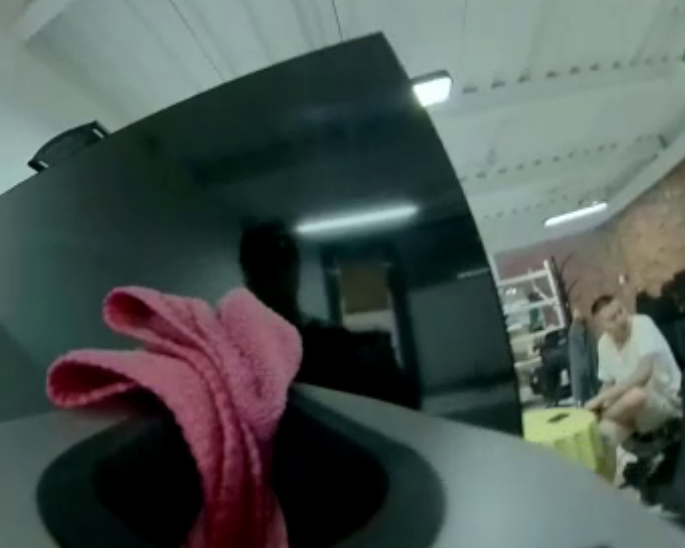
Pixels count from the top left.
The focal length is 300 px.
Q1. Depth of the spot at pixel (144, 59) from the viewer in mm? A rough figure will do. Say it as you would aloud.
A1. One thousand one hundred sixty-five millimetres.

Q2. If you measured from the camera, would the spot at pixel (476, 23) or the spot at pixel (67, 377) be closer?
A2. The spot at pixel (67, 377).

Q3. Distance to the spot at pixel (21, 131) exceeds distance to the spot at pixel (264, 426) by how much in mm? A rough figure will do. Say it as you would aloud.
A3. Six hundred thirty-four millimetres.

